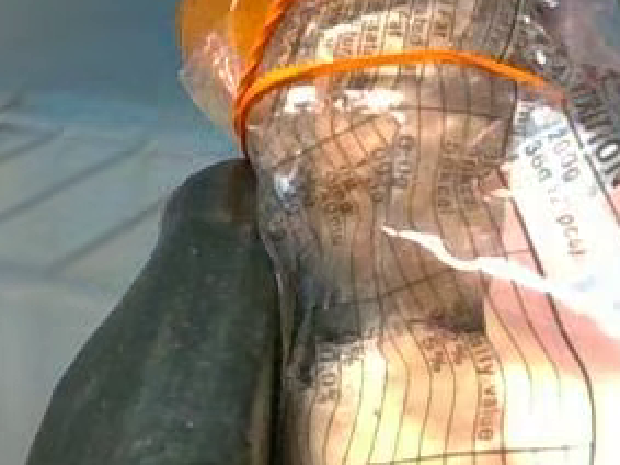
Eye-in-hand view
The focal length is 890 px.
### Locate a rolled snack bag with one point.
[476, 139]

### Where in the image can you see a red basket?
no red basket in view

